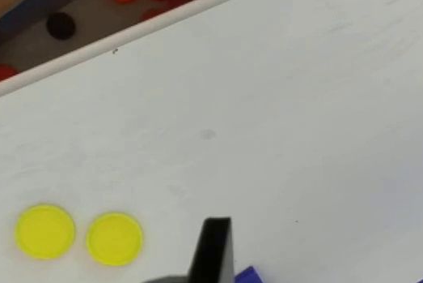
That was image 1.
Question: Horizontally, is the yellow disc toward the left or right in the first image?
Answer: Left

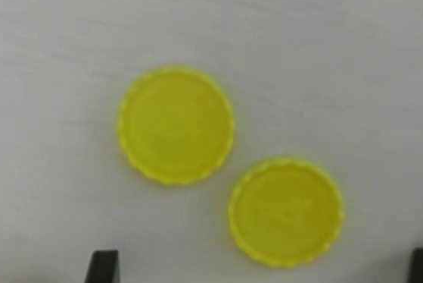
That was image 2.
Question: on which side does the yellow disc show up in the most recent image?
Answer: Right

